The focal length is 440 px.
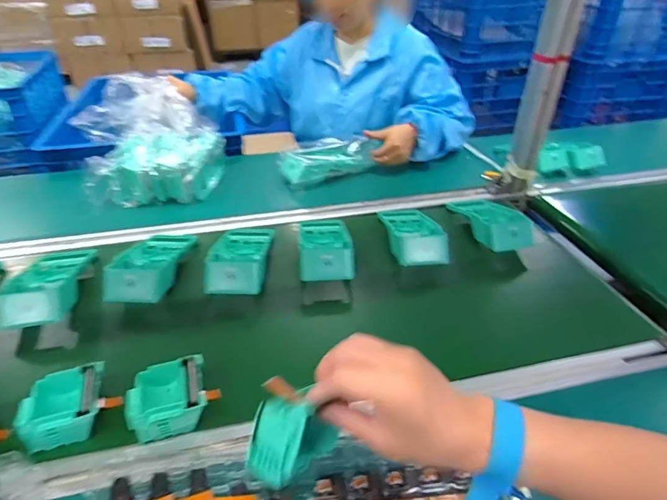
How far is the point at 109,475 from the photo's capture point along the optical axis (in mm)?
400

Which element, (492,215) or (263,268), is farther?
(492,215)

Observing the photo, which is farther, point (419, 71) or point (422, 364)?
point (419, 71)

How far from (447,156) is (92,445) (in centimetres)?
97.7

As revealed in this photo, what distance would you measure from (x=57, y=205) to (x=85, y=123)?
0.217 meters

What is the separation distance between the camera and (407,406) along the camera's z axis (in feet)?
0.972

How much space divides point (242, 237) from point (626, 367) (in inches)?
23.39

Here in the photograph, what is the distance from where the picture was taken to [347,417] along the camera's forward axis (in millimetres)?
327

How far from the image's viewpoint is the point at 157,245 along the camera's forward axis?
736 mm

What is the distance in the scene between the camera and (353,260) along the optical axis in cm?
68.4

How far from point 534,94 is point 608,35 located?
1620 millimetres

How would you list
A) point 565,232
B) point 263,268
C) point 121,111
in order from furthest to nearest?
point 121,111 → point 565,232 → point 263,268

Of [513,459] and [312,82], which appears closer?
[513,459]

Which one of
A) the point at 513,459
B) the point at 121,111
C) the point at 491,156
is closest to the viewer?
the point at 513,459

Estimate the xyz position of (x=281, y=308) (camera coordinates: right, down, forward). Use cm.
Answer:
(-8.2, 9.2, 68.4)

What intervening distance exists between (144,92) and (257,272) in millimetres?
681

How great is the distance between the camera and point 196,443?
17.83 inches

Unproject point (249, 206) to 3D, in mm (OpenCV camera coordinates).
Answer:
(-201, -104, 1052)

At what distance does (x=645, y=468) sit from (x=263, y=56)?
1323mm

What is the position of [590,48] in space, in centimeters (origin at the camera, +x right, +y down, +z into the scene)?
(130.1, -101.7, 223.9)

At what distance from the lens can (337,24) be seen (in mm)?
1162

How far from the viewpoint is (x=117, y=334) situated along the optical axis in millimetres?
617

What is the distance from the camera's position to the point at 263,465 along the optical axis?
1.083 feet
